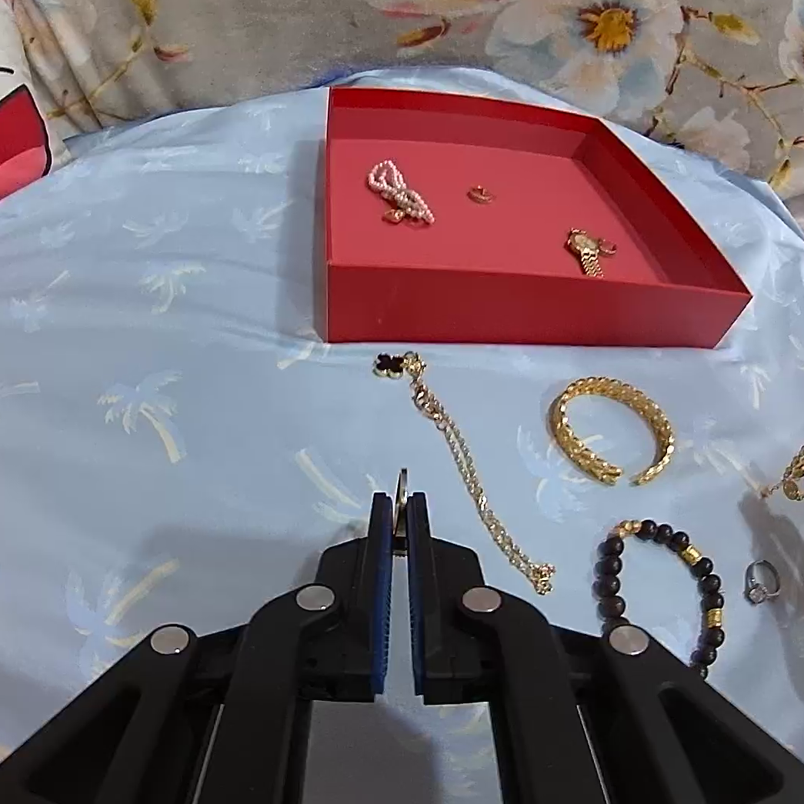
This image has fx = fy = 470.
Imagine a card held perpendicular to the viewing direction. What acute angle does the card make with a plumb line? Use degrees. 48 deg
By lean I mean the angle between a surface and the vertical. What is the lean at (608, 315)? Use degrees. 4 deg
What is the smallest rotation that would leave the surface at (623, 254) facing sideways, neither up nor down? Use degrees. 81 deg
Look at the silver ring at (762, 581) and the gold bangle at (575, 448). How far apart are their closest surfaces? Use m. 0.061m
